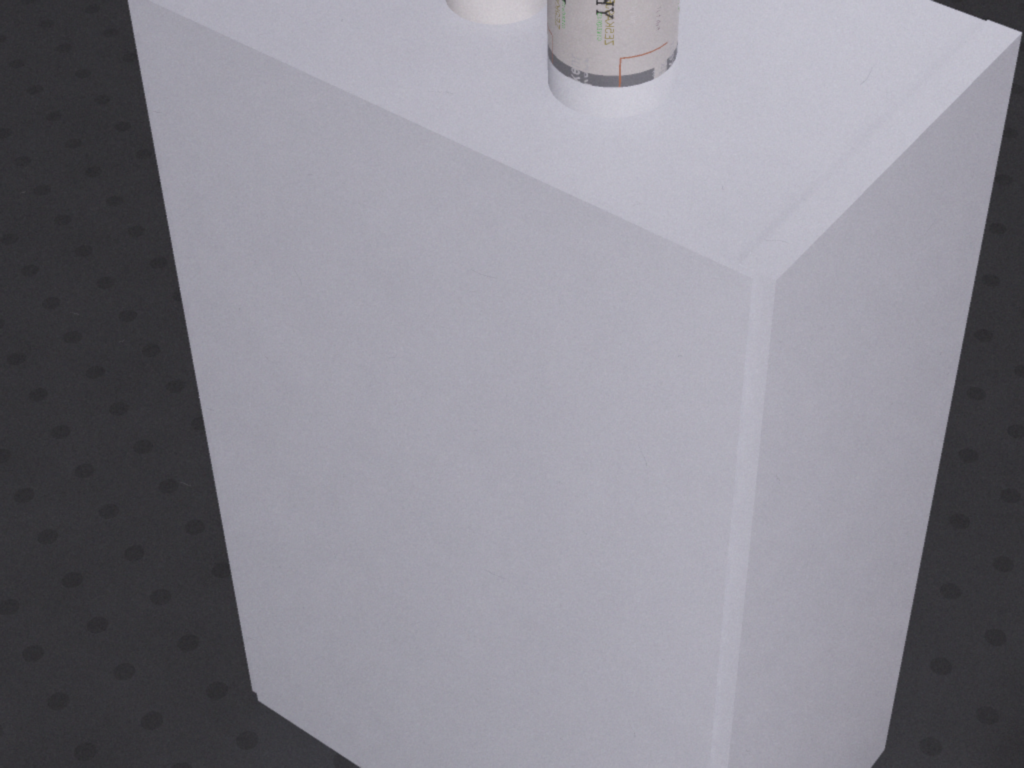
Query: In terms of distance to the camera, which is greater: pixel (234, 659) or pixel (745, 27)?
1: pixel (234, 659)
2: pixel (745, 27)
Result: 1: pixel (234, 659)
Query: In terms of distance to the camera, which is greater: pixel (429, 698) or pixel (312, 329)?
1: pixel (312, 329)
2: pixel (429, 698)
Result: 2: pixel (429, 698)
Query: Need depth of pixel (852, 531) from the camera.
1: 460 millimetres
2: 951 millimetres
Result: 2: 951 millimetres
Query: How far away from the viewer does pixel (489, 552) sit?
1: 963 millimetres
2: 417 millimetres
3: 634 millimetres
4: 275 millimetres
Result: 1: 963 millimetres
Query: How far from the camera would you say pixel (613, 761) is?
1: 1006 millimetres
2: 296 millimetres
3: 1855 millimetres
4: 546 millimetres
Result: 1: 1006 millimetres
